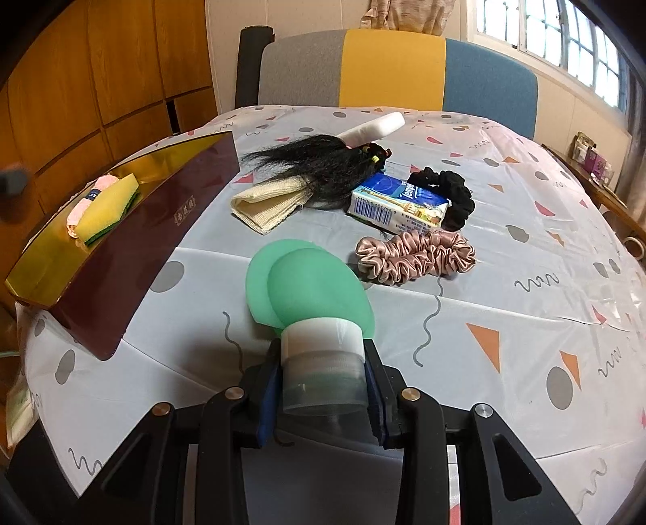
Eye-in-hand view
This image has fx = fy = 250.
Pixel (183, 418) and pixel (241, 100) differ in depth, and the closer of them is pixel (183, 418).
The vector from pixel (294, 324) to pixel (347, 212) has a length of 6 inches.
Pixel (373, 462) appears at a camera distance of 3 inches.
